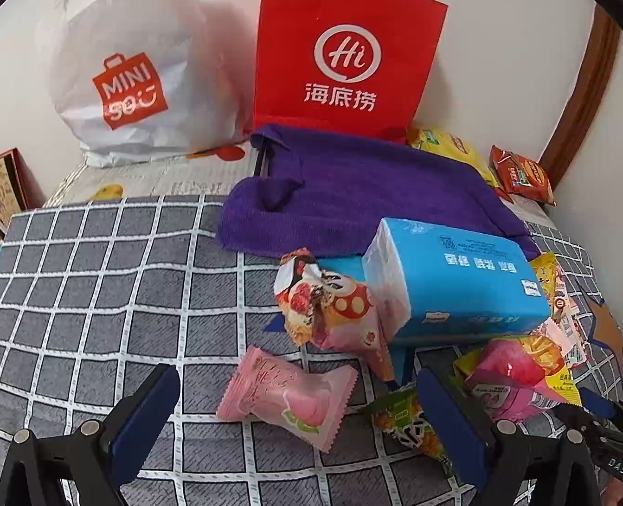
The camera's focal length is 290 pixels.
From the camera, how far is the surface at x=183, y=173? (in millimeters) 314mm
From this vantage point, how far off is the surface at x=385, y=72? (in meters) 0.314m
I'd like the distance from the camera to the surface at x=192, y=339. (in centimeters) 17.6cm
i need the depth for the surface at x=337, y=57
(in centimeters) 30.0cm
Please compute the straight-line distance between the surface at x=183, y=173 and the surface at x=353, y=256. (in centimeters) 22.6cm
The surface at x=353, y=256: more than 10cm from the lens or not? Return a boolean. true
